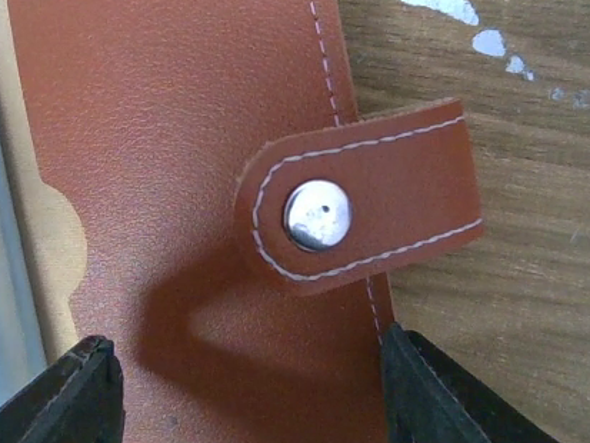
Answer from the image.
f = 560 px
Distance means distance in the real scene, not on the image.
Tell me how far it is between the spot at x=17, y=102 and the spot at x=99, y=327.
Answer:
4.5 cm
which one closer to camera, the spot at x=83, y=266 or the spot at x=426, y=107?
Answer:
the spot at x=426, y=107
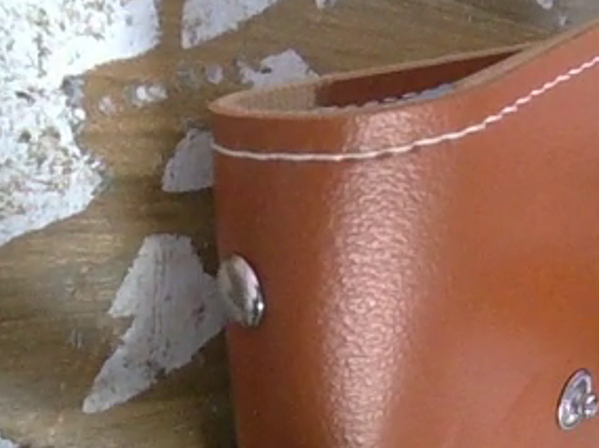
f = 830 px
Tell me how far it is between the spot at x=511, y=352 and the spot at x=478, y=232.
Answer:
2.1 cm
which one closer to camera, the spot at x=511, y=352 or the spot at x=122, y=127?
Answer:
the spot at x=122, y=127
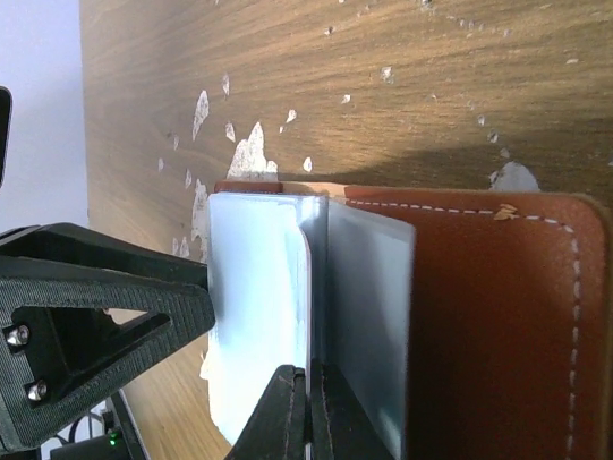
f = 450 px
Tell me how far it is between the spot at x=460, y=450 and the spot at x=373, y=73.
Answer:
8.3 cm
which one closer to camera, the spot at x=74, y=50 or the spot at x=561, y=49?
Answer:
the spot at x=561, y=49
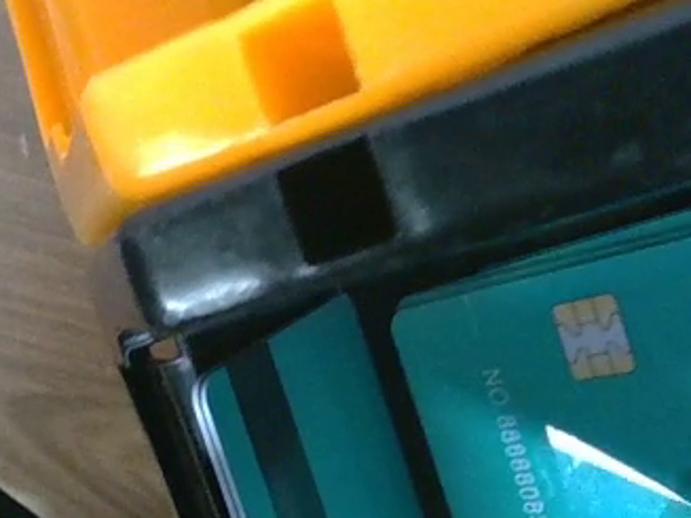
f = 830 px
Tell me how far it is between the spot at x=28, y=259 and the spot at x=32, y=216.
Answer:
0.9 cm
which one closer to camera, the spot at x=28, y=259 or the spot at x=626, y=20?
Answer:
the spot at x=626, y=20
